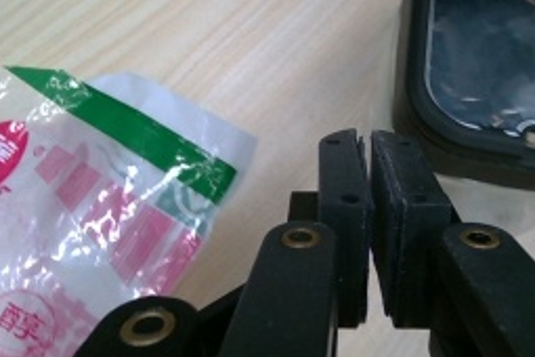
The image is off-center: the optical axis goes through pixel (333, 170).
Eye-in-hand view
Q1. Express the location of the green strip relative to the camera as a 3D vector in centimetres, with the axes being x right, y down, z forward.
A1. (-5.9, -1.1, 13.9)

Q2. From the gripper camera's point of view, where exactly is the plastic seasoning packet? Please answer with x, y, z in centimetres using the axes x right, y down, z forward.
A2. (-8.0, 0.3, 13.5)

